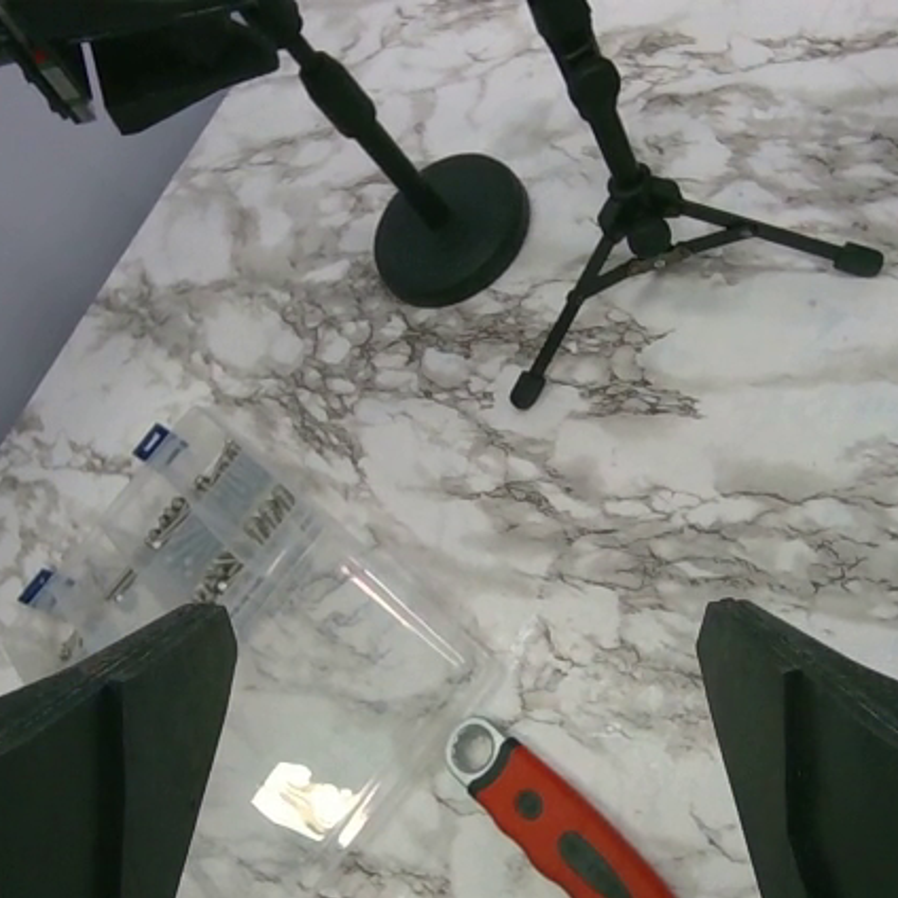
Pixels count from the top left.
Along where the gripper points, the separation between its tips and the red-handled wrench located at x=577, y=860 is 3.2 cm.
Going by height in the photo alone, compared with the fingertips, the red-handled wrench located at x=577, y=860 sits lower.
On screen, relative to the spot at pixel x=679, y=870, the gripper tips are higher.
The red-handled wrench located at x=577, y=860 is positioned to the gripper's right.
